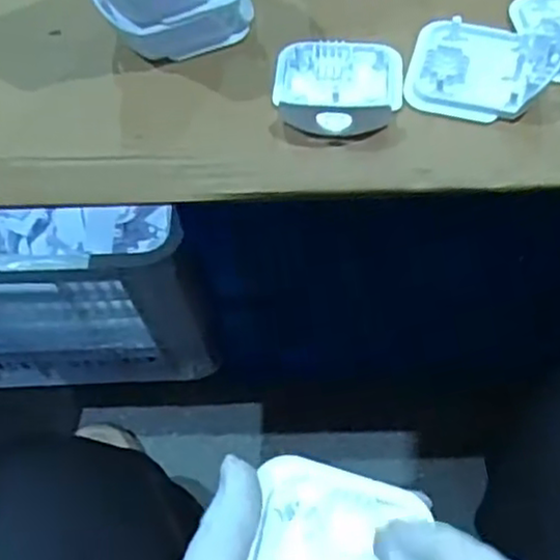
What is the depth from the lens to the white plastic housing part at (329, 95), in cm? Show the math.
Opposite edges: (272, 88), (402, 88)
Actual span parallel to the image plane ≈ 8.9 cm
Span in the image = 402 − 272 = 130 px
Focal length ≈ 720 px
Depth = focal length × actual span / span in the image = 720 × 8.9 / 130 = 49.3 cm
